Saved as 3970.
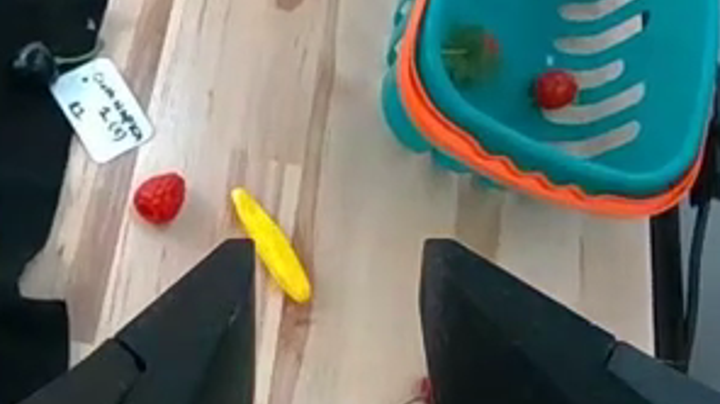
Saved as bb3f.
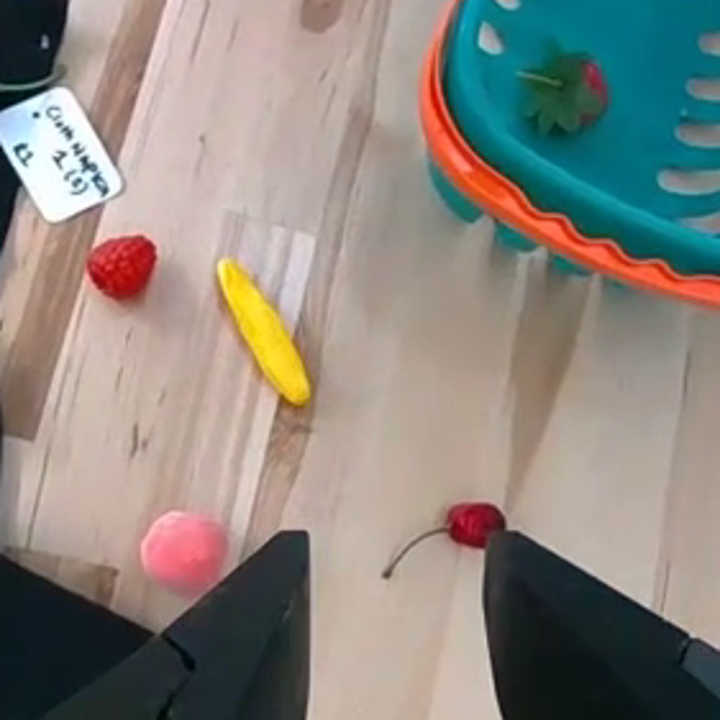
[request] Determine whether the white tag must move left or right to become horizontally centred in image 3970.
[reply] right
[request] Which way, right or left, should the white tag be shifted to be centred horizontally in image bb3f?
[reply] right
